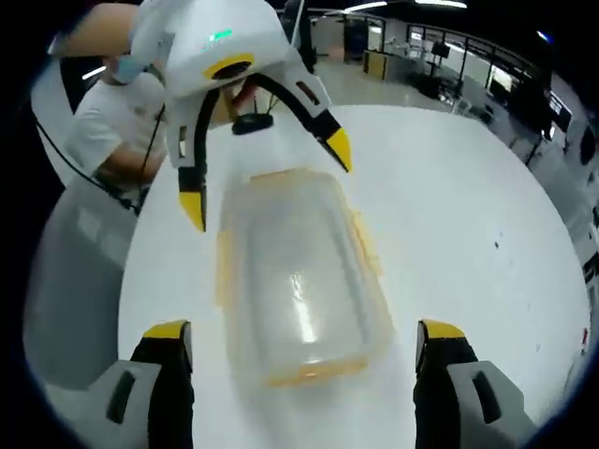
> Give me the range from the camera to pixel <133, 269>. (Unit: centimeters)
22.0 cm
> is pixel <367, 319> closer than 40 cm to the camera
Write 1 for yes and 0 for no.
1
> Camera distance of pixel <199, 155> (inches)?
5.5 in
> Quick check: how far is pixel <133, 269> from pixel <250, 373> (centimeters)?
23.6 cm
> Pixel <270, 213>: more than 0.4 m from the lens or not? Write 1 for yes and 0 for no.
0
